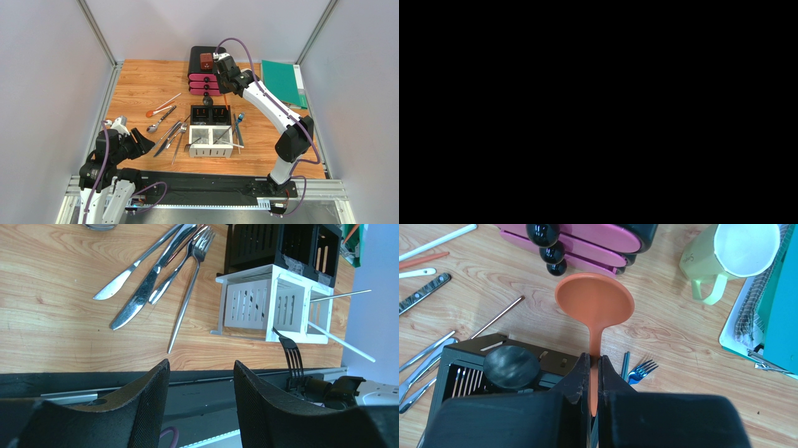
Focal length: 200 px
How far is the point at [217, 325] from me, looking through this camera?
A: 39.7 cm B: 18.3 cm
A
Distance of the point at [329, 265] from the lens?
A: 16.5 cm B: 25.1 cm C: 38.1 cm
C
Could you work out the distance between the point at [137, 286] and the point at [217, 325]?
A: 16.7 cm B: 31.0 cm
A
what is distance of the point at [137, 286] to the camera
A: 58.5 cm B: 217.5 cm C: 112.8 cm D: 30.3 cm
D
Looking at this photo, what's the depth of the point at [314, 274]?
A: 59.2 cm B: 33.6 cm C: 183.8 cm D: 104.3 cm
B
